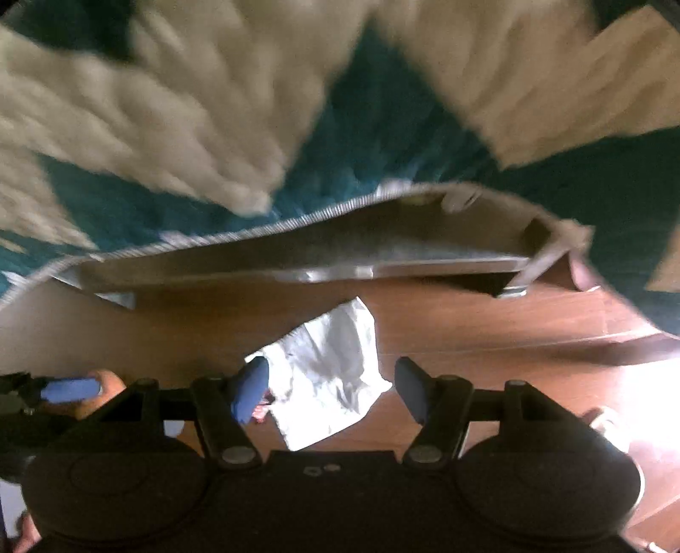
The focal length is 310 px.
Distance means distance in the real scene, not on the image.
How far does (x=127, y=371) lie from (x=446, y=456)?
1.698 ft

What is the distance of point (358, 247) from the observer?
0.909ft

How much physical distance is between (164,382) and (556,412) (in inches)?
18.42

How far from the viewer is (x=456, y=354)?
0.338 meters

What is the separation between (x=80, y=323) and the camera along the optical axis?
469 mm

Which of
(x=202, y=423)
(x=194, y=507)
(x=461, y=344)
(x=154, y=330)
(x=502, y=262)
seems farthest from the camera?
(x=154, y=330)

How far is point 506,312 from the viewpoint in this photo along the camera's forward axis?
0.335 m

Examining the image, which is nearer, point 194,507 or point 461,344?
point 194,507

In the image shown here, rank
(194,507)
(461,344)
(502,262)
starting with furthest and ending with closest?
(461,344) > (502,262) > (194,507)

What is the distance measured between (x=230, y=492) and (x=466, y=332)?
34.6 cm

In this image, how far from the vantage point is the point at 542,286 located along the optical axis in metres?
0.333

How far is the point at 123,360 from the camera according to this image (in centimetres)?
42.5

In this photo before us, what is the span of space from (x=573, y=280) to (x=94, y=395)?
0.695 meters

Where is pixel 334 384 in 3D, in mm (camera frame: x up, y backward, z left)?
(-108, -350, -1)

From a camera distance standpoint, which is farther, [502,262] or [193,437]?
[193,437]

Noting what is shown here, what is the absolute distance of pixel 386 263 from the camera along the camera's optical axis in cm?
27.6

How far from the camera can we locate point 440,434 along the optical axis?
0.063 m

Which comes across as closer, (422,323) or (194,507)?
(194,507)

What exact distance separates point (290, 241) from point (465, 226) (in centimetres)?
16.1

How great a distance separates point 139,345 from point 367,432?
1.207 ft

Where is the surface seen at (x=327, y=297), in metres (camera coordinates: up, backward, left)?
(-0.010, -0.391, 0.008)

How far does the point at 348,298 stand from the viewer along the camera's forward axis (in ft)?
1.265

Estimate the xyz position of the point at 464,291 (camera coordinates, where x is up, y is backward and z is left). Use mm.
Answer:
(-2, -359, -158)
